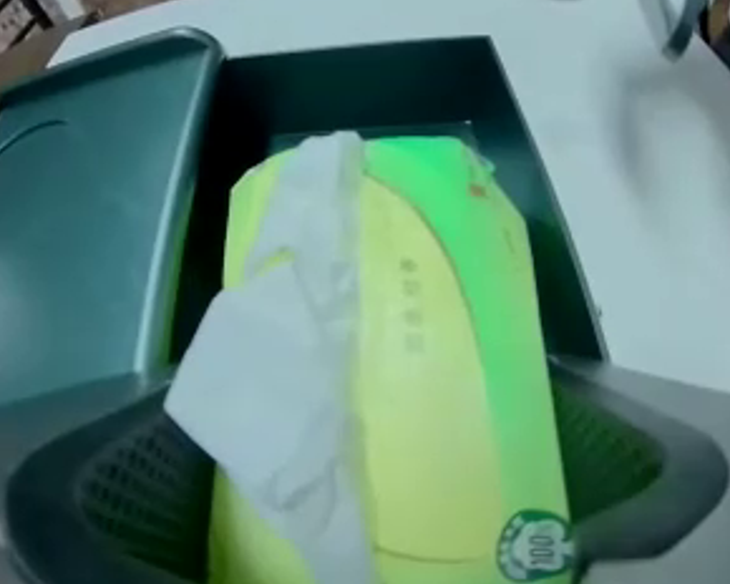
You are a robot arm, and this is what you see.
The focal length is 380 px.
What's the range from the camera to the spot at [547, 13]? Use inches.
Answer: 8.6
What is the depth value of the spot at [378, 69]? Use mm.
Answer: 155
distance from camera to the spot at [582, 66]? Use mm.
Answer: 197
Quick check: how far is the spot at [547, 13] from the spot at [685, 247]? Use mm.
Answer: 204
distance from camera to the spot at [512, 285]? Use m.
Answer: 0.105
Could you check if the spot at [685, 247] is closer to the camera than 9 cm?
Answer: no
